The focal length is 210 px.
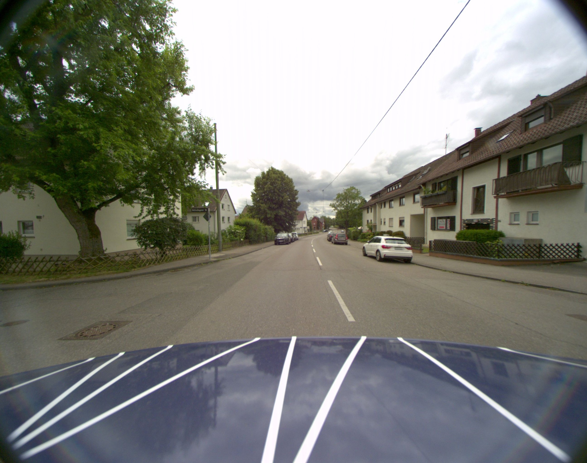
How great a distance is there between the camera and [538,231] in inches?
419

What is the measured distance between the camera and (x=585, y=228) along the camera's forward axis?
8.78 m

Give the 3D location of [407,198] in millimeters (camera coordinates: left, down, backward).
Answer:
(-13957, -4365, -25565)

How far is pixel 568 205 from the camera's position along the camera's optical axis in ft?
30.9

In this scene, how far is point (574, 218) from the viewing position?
9176 millimetres

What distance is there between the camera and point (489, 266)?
27.9 feet

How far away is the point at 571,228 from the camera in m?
9.29

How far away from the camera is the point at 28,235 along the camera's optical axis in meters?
13.1

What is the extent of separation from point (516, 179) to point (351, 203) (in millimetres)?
38930

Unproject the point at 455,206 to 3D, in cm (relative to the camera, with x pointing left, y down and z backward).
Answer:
(-1319, -221, -1695)

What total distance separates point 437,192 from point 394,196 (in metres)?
11.9

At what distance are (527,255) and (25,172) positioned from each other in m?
20.0

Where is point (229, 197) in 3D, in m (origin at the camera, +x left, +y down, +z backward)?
(14.69, -8.14, -46.42)

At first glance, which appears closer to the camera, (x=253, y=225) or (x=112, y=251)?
(x=112, y=251)

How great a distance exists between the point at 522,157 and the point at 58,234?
27664 millimetres

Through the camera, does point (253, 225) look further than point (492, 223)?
Yes

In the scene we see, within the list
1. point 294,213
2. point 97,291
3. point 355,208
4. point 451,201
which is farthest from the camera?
point 355,208

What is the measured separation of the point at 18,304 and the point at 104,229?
9605 millimetres

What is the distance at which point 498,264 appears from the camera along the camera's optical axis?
8.86 m

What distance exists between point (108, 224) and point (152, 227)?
5.98 metres

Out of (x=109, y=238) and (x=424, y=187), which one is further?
(x=424, y=187)

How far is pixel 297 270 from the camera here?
886 centimetres

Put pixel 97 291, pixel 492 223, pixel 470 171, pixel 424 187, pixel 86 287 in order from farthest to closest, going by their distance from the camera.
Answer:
pixel 424 187
pixel 470 171
pixel 492 223
pixel 86 287
pixel 97 291
